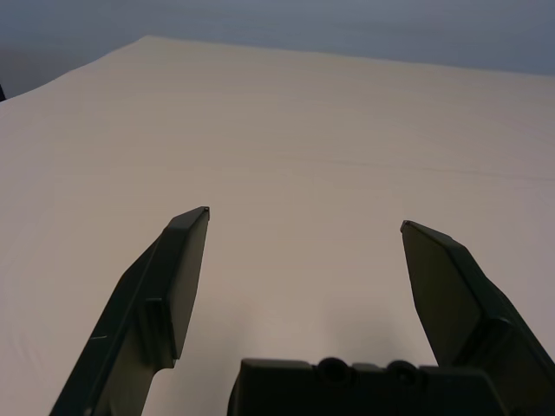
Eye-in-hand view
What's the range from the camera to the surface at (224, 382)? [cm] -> 16.2cm
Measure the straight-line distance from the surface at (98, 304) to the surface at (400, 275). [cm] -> 18.3cm
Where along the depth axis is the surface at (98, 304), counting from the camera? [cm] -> 19.1cm
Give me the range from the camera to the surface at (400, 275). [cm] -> 22.3cm
